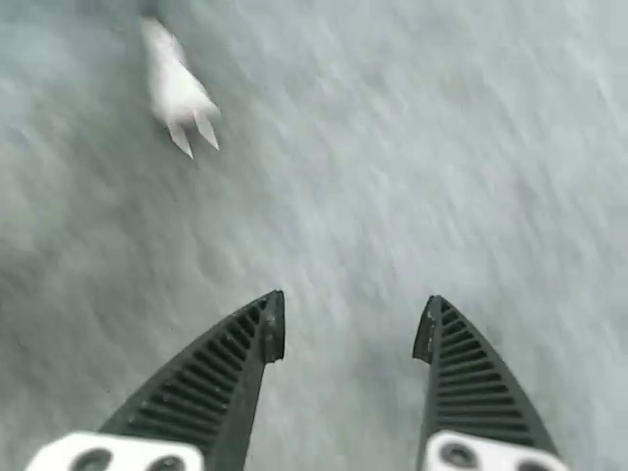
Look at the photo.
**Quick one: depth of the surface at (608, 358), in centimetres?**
22.8

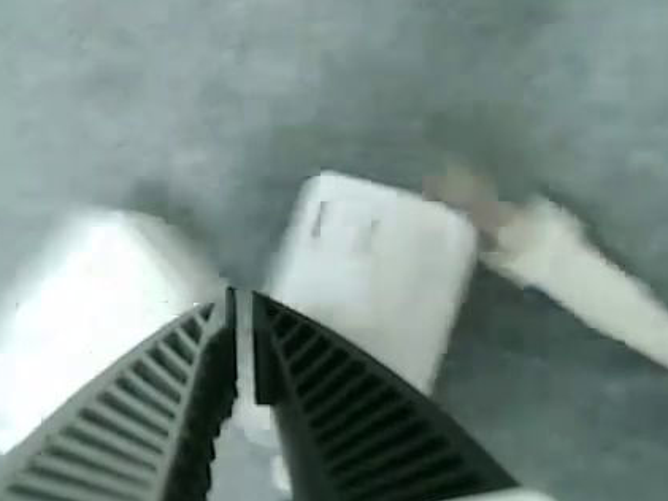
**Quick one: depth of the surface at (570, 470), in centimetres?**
14.4

